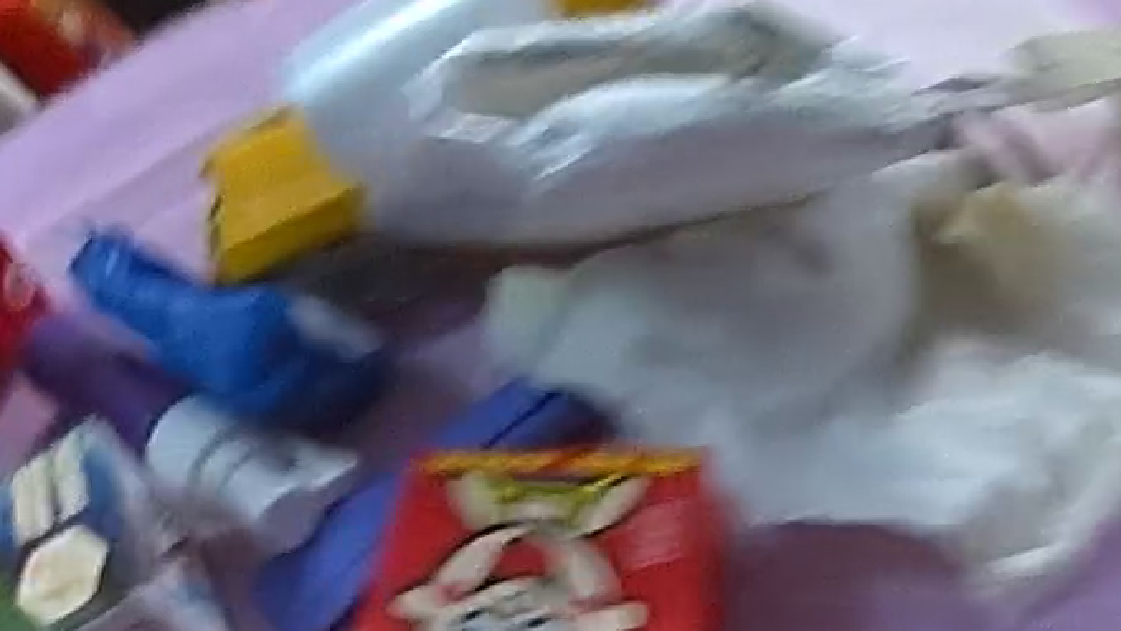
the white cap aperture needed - 2 cm
